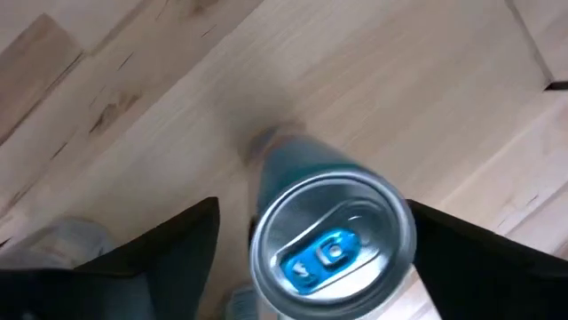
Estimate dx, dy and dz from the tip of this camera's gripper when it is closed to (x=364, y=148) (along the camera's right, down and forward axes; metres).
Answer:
(0.048, -0.028, 0.117)

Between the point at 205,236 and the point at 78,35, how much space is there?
22.2 centimetres

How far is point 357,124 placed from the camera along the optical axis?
8.70 inches

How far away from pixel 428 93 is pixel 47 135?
12.03 inches

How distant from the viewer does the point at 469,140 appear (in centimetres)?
23.9

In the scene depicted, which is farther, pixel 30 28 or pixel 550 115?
pixel 550 115

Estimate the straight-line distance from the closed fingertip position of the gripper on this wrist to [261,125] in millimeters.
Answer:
114

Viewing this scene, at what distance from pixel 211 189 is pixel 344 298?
146mm

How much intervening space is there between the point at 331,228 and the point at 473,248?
37 mm

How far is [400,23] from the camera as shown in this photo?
0.687ft

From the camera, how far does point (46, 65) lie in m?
0.218

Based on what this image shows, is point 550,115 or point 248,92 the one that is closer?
point 248,92

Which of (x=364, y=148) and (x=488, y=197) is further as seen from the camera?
(x=488, y=197)

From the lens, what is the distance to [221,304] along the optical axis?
233 millimetres

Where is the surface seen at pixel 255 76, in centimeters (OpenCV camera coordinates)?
(-2.4, -5.9, 20.2)

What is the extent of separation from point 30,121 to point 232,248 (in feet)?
0.620

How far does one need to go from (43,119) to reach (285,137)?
0.194 m

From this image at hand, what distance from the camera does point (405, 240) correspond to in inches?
3.58

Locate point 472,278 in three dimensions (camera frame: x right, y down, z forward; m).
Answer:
(0.045, 0.029, 0.070)

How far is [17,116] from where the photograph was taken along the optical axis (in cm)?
22.3

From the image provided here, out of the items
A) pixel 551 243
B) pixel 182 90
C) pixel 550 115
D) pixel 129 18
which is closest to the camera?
pixel 182 90

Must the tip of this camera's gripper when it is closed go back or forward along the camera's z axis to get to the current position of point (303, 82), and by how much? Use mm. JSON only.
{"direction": "forward", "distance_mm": 99}

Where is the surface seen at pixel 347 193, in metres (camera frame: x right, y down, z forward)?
(0.017, 0.010, 0.087)

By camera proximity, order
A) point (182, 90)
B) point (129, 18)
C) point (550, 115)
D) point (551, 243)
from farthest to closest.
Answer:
point (551, 243)
point (550, 115)
point (129, 18)
point (182, 90)

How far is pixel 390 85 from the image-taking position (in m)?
0.218

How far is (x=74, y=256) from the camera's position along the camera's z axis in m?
0.172

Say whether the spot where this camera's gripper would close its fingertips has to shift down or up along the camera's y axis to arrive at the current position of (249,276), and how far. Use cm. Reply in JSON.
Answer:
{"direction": "down", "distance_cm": 7.6}
